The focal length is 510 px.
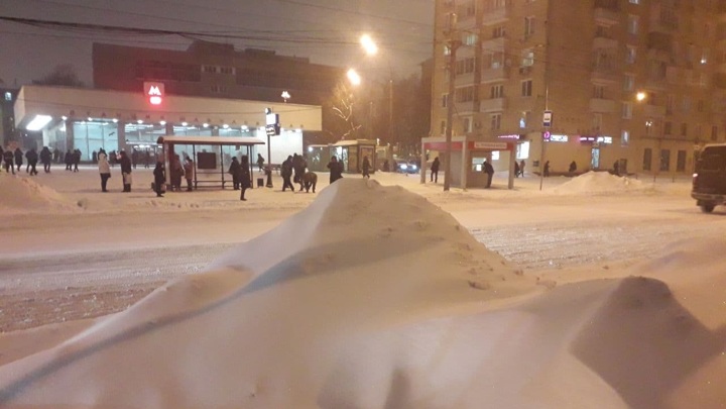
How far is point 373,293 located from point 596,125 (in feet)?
173

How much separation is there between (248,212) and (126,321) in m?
12.0

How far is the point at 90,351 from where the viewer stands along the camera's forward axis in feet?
12.6

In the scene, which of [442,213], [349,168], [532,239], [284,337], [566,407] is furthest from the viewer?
[349,168]

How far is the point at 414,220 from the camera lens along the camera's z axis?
5.61m

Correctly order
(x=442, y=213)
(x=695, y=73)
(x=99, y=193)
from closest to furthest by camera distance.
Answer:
(x=442, y=213)
(x=99, y=193)
(x=695, y=73)

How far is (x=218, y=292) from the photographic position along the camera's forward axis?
4.46m

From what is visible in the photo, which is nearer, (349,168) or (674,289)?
(674,289)

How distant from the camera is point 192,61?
77000 mm

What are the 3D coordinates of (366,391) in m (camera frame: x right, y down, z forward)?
(0.02, 1.19, 3.26)

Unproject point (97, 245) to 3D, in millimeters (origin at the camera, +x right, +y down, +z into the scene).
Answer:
(-5306, 826, 10211)

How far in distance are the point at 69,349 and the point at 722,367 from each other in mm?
4409

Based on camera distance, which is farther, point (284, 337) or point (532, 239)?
point (532, 239)

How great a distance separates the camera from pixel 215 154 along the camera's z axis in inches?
957

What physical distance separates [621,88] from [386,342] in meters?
56.6

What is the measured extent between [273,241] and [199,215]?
10521mm

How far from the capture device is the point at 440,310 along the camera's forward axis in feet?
13.0

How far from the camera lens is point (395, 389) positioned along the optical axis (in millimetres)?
3193

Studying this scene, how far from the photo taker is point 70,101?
1678 inches

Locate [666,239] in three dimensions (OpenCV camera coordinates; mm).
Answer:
(6718, 782, 11336)

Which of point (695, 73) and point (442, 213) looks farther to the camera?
point (695, 73)

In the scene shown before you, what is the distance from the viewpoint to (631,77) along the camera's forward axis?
2080 inches

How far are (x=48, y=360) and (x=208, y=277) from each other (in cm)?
136
